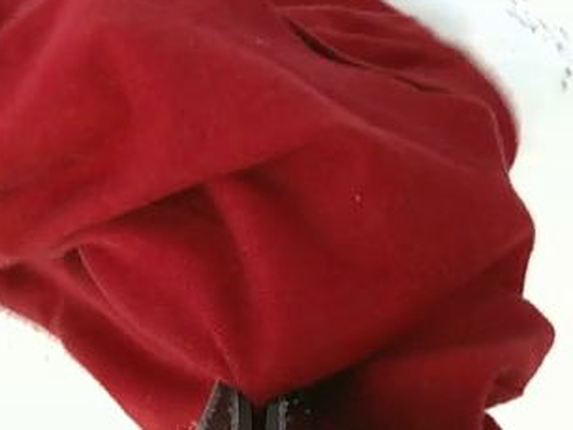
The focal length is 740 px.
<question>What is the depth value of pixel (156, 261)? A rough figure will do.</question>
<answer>0.14 meters</answer>
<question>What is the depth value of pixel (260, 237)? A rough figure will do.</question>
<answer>0.13 meters</answer>
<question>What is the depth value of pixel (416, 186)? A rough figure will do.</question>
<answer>0.13 meters</answer>
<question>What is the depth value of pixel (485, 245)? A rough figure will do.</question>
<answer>0.14 meters</answer>
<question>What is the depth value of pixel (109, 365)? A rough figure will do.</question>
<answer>0.16 meters</answer>
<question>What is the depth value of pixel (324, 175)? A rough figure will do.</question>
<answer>0.13 meters</answer>
